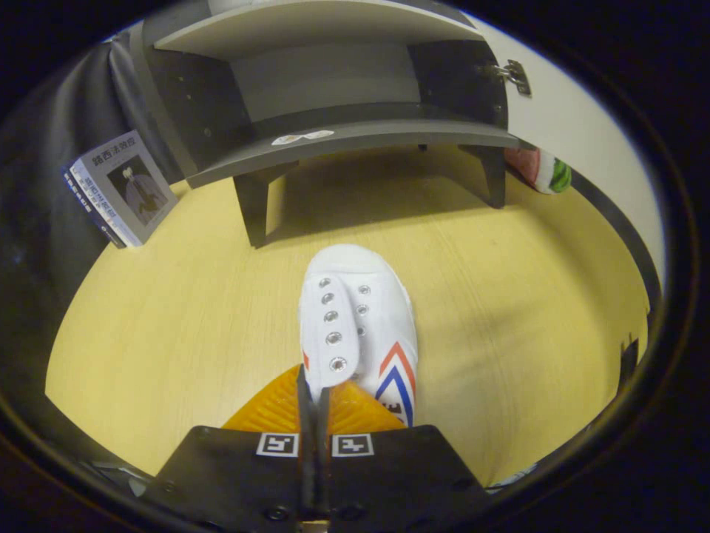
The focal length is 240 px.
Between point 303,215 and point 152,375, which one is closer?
point 152,375

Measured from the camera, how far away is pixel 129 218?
283 millimetres

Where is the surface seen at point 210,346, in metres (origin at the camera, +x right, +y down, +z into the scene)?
(-0.129, 0.083, 0.180)

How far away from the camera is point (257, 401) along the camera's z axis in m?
0.093

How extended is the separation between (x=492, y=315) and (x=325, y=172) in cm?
33.8

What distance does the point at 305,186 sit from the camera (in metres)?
0.343

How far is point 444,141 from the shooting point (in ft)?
0.596

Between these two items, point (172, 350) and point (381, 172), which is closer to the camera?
point (172, 350)

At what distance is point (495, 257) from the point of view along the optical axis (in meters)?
0.229

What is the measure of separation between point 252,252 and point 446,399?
25.2cm

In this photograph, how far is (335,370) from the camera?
119 mm

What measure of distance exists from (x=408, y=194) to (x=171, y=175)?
2.175 ft

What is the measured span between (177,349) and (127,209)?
328 millimetres

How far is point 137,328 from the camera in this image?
19.2 cm

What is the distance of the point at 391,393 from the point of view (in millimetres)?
120

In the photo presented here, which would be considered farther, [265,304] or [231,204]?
[231,204]

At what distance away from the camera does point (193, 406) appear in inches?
5.44

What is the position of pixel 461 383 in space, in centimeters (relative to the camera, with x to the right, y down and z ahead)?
(8.4, 9.6, 14.8)

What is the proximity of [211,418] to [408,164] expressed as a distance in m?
0.474

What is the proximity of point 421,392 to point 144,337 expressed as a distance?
11.20 inches

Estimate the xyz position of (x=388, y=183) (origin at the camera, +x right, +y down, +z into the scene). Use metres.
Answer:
(0.052, -0.138, 0.335)
